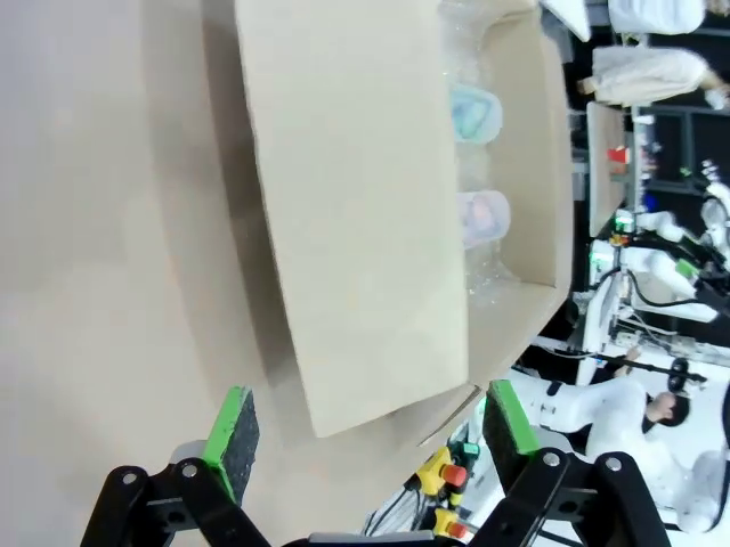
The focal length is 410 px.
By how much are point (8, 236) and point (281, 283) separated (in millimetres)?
158

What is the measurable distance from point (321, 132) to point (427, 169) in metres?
0.075

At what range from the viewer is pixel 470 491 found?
40.92 inches

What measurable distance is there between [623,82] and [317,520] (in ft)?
6.372

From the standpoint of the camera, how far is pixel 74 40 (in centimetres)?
16.0

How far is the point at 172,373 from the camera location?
237 mm

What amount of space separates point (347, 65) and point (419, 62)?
0.166 feet

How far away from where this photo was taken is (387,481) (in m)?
0.440

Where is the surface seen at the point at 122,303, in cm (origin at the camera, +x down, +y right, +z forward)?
(1.4, -13.8, 20.8)

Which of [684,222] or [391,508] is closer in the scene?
[391,508]

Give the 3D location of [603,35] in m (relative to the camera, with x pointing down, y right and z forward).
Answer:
(-1.574, 1.545, 2.017)

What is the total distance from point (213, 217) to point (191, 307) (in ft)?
0.192

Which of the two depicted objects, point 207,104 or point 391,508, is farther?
point 391,508

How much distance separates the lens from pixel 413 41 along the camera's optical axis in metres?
0.234

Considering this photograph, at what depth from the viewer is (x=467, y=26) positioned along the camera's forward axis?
16.03 inches

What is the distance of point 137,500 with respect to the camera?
80 mm

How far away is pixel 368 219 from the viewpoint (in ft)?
0.821

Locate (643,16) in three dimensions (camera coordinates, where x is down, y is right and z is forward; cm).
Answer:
(-162.7, 172.6, 174.5)

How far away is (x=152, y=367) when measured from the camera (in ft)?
0.741

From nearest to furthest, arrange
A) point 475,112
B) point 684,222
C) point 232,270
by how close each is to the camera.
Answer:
1. point 232,270
2. point 475,112
3. point 684,222

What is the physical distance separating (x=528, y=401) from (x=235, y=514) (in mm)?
927

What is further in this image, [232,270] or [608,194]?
[608,194]

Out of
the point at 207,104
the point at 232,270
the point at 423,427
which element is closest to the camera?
the point at 207,104
